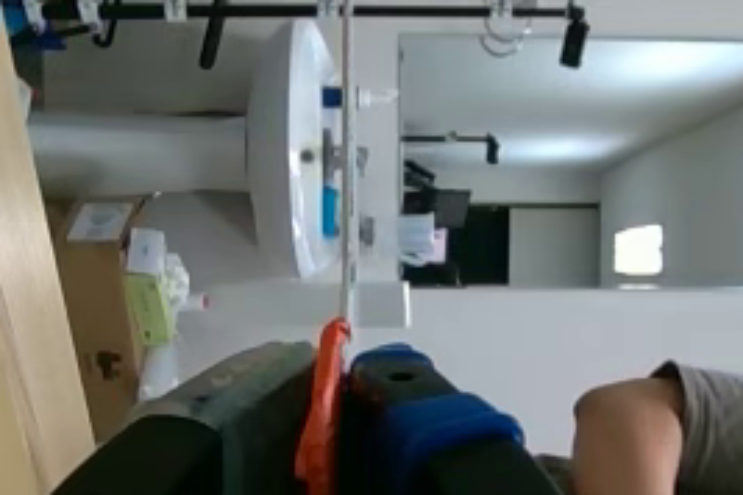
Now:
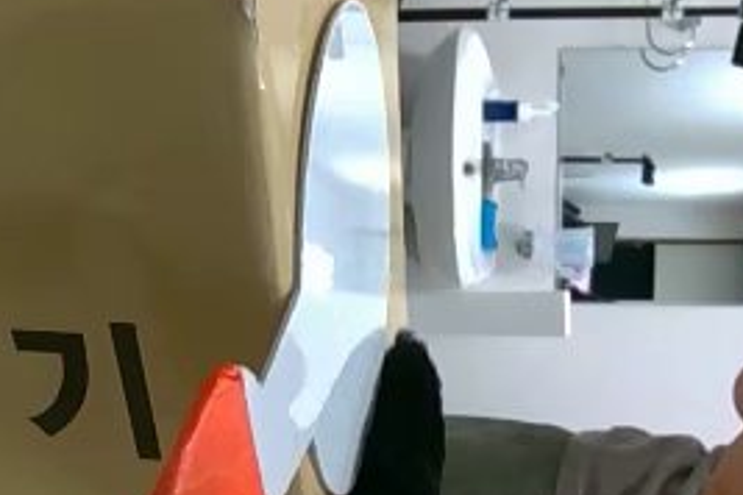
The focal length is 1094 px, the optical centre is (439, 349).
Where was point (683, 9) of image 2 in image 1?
[512, 11]
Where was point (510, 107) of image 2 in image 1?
[350, 92]
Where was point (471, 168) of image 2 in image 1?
[310, 155]
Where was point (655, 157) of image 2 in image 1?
[499, 134]
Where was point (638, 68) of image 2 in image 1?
[478, 52]
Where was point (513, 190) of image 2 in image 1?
[354, 177]
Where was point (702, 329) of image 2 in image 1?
[547, 314]
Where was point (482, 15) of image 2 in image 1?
[312, 11]
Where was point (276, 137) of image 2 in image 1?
out of view
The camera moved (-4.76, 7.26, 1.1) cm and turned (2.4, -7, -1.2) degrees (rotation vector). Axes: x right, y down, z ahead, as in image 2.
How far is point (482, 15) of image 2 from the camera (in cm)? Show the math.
Match in image 1: (312, 11)
Lens distortion: small
Corrected for the turn = (312, 11) rotated by (-2.4, 7, 1.2) degrees = (453, 61)
Disparity in y = 61 - 15 = 46 px
Pixels from centre = 61 - 349 = -288 px
Depth = (focal length × move down - pixels from centre × move ahead) / disparity = (1094 × 7.26 - (-288) × 1.1) / 46 = (7942.44 - (-316.8)) / 46 = 8259.24 / 46 = 179.5 cm
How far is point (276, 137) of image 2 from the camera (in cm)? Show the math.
Match in image 1: out of view, so can't triangulate
Depth ≈ 11.6 cm
